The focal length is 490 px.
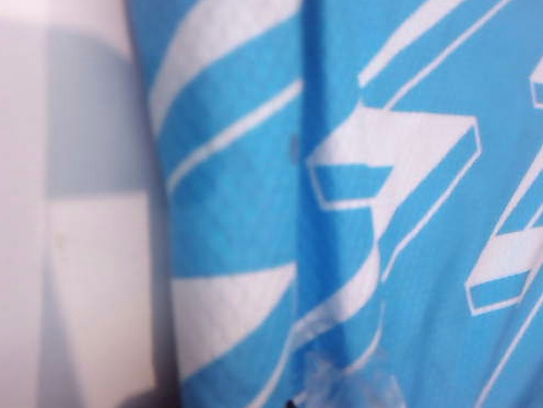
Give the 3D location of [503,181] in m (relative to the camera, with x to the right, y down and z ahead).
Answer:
(0.079, -0.008, 0.166)

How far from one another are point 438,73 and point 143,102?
8.8 centimetres

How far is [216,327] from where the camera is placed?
8.2 centimetres

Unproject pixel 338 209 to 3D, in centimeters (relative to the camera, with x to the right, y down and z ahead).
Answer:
(1.4, 0.1, 10.7)

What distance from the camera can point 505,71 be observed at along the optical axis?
0.16m

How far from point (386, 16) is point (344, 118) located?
32mm

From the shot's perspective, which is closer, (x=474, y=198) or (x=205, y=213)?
(x=205, y=213)

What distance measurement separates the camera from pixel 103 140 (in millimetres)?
83

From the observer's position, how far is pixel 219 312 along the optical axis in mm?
82

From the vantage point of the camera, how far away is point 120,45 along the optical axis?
8.4 centimetres

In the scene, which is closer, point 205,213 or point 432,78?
point 205,213

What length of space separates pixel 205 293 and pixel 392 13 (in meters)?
0.08

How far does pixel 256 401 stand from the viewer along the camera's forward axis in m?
0.08

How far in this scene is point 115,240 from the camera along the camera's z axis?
0.279ft

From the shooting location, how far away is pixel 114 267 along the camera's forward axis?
0.280 feet

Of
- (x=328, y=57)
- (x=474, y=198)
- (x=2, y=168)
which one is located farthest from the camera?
(x=474, y=198)

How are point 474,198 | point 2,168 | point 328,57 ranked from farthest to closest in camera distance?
point 474,198, point 328,57, point 2,168

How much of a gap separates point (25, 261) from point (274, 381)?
1.75 inches

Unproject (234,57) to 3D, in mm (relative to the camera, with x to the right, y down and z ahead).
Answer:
(-6, -23, 81)

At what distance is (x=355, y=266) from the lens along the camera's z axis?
0.353ft

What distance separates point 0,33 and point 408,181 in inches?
3.80

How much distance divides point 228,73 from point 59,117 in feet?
0.09

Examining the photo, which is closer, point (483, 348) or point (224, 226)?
point (224, 226)
